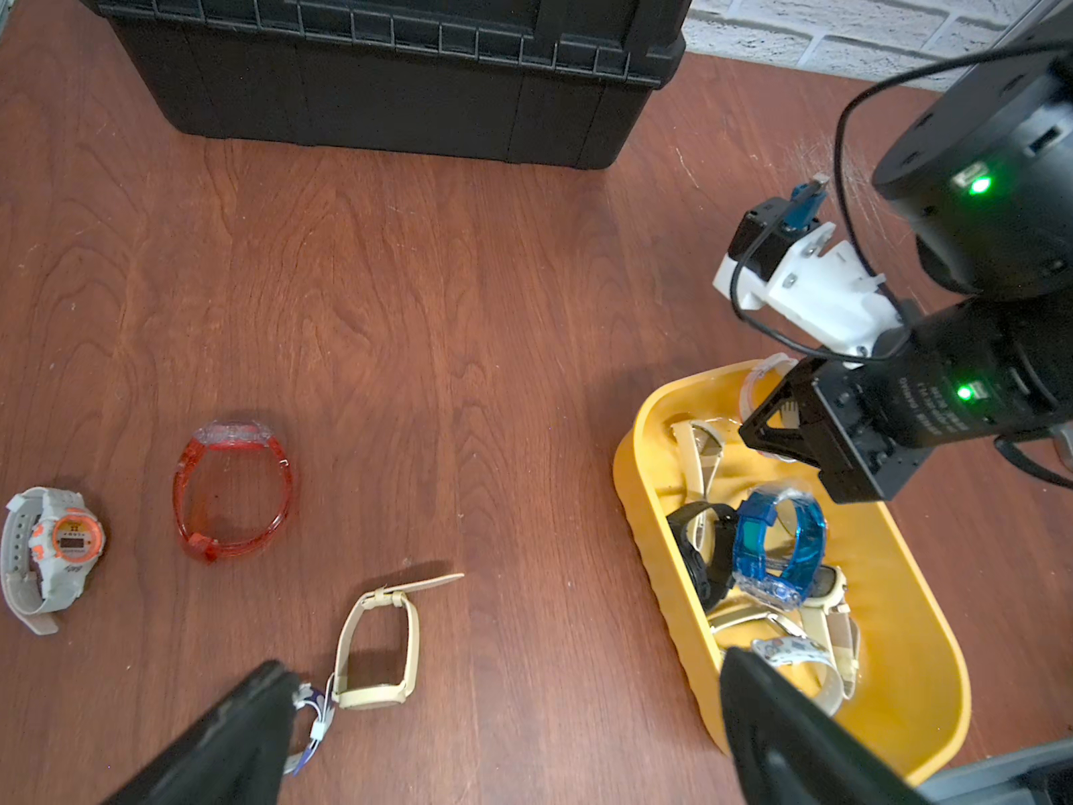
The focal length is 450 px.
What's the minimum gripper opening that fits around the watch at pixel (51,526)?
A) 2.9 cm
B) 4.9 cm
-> B
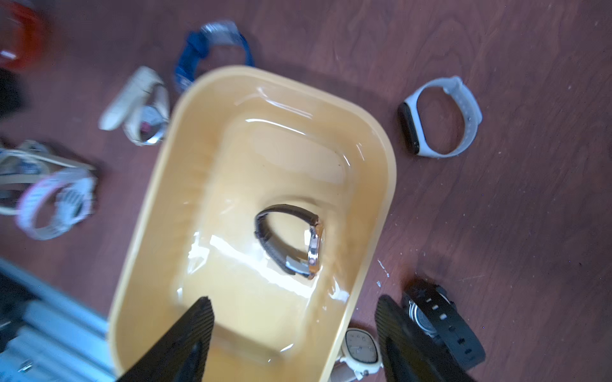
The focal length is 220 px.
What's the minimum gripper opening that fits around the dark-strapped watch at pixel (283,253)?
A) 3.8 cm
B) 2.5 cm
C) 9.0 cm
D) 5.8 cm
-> D
